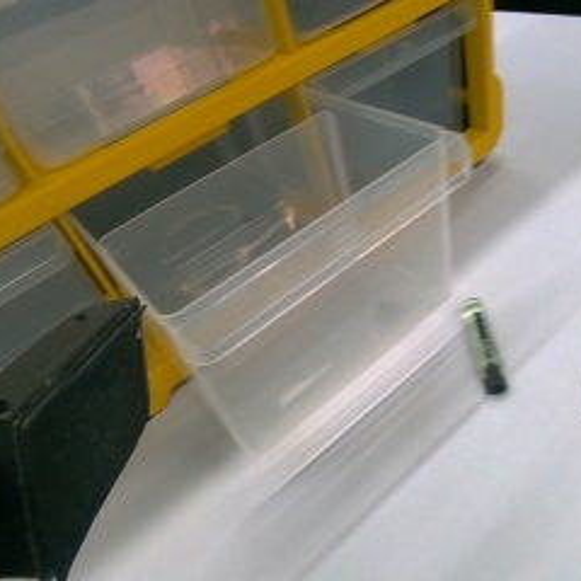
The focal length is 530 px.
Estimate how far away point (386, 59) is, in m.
0.26
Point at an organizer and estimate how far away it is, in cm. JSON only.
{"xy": [282, 265], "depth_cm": 15.4}
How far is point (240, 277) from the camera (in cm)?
15.1
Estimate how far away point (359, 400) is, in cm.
23.6
